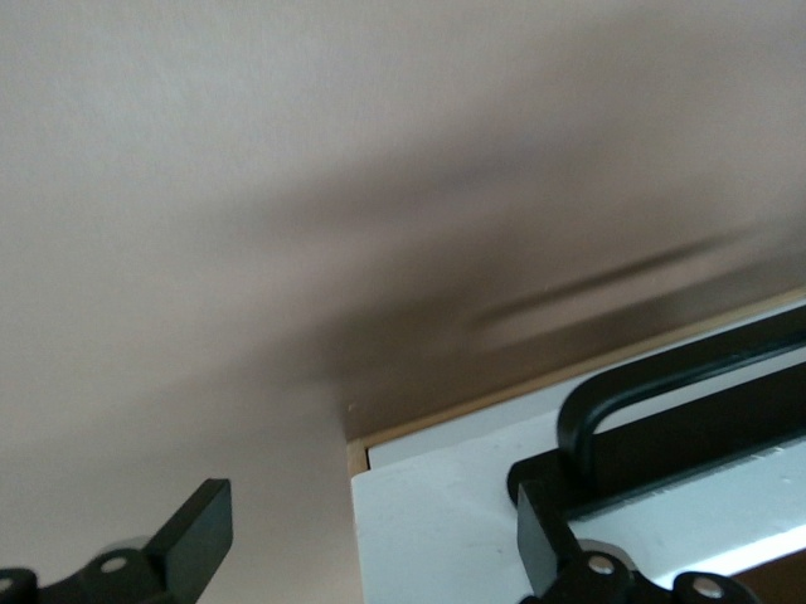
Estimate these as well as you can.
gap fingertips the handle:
9.5 centimetres
